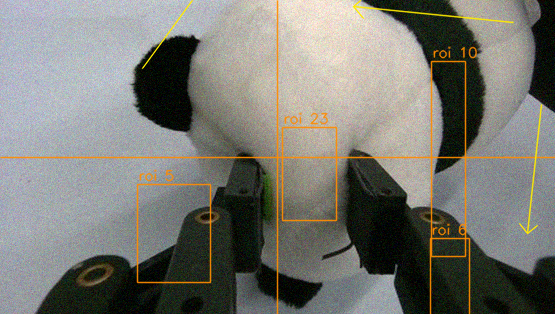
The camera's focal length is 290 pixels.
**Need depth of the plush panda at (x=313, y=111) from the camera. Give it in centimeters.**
10.0

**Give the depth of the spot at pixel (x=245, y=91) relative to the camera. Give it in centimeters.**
9.9

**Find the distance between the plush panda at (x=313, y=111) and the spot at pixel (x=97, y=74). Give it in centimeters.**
18.5

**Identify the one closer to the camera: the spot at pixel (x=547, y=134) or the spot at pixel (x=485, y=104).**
spot at pixel (x=485, y=104)

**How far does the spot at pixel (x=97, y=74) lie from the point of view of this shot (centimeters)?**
20.7

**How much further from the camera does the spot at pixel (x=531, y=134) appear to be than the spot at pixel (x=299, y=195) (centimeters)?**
26.7

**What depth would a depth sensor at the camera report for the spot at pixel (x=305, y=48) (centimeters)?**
10.0

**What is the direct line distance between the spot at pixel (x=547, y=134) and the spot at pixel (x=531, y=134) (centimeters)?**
3.8

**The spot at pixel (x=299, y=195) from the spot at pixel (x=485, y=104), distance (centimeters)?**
10.8

